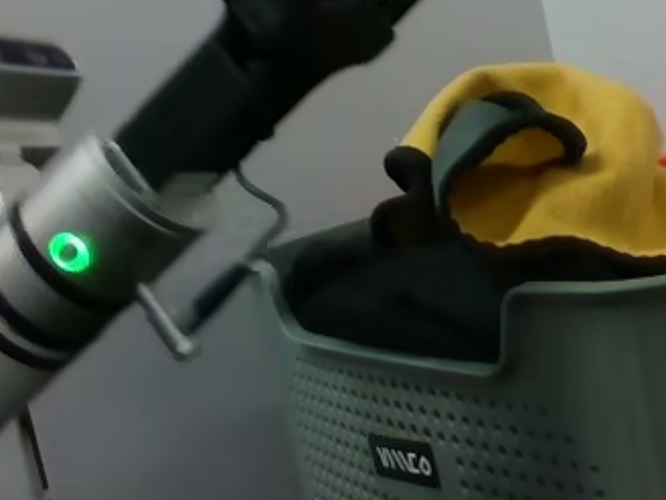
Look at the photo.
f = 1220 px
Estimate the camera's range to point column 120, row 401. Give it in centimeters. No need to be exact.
around 77 cm
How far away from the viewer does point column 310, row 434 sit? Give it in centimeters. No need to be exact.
around 65 cm
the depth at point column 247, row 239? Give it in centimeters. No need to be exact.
around 78 cm
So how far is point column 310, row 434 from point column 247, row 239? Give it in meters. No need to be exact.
around 0.17 m
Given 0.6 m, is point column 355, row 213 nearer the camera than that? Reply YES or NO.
NO
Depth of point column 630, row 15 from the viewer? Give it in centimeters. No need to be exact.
around 76 cm
